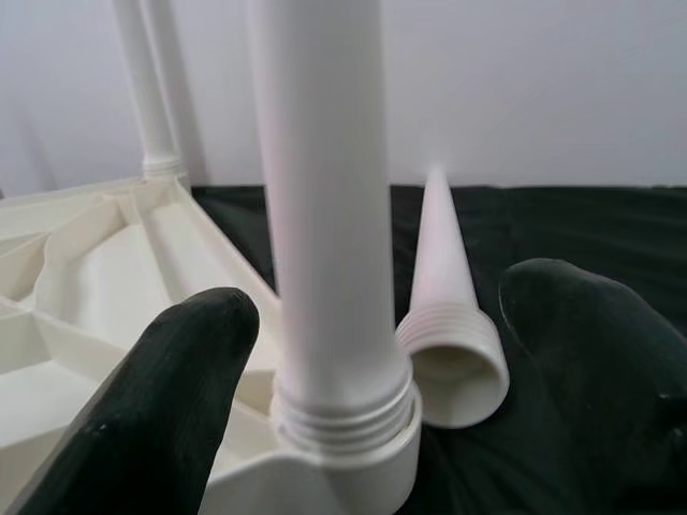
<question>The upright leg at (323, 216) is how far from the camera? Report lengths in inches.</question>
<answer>4.7</answer>
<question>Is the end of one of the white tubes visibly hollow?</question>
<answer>Yes, the end of one of the white tubes is visibly hollow.</answer>
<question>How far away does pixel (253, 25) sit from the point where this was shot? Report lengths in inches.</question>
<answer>4.3</answer>
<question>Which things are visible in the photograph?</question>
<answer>The photograph shows an upturned white tabletop, white tubular legs, two dark gripper fingers, a black covering and a pale wall.</answer>
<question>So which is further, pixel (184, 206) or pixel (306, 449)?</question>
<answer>pixel (184, 206)</answer>
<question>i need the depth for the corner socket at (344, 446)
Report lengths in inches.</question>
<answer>5.2</answer>
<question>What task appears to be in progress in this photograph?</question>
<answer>The task appears to be the assembly or disassembly of an upturned white plastic table.</answer>
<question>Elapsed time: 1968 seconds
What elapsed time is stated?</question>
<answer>1968 seconds</answer>
